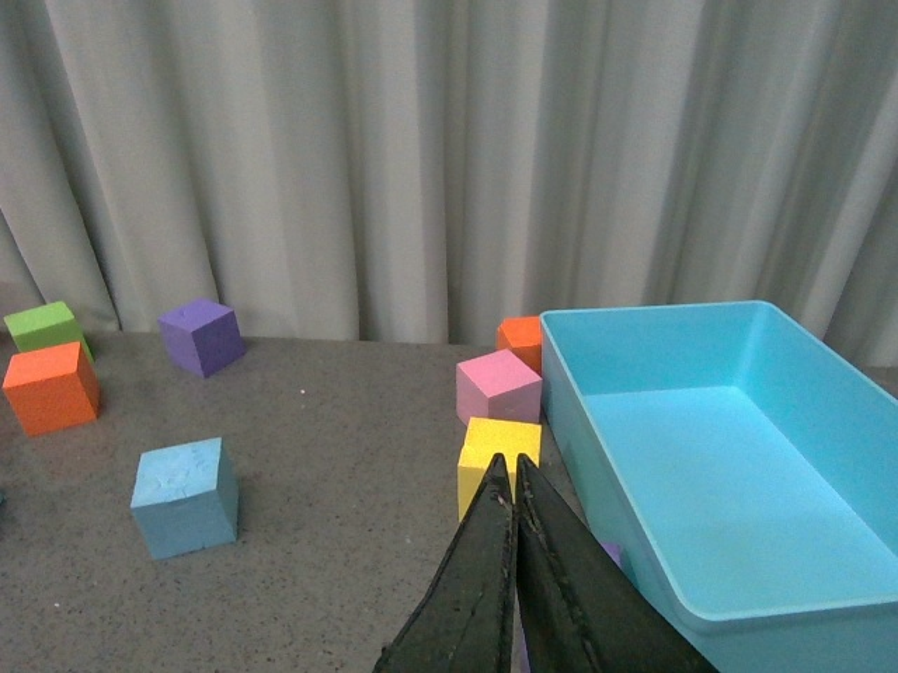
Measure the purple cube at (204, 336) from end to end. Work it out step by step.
Actual size ~ 8.1 cm
Edges: (169, 352), (236, 323)
Size in the image = sqrt((236 - 169)**2 + (352 - 323)**2) = 73 px
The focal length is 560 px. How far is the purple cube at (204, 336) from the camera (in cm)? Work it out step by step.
Distance = focal length * actual size / size in the image = 560 * 8.1 / 73 = 62.1 cm
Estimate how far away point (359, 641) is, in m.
0.359
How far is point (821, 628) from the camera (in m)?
0.280
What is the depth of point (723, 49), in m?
0.557
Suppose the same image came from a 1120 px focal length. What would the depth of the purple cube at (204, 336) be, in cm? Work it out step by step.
Distance = focal length * actual size / size in the image = 1120 * 8.1 / 73 = 124.3 cm
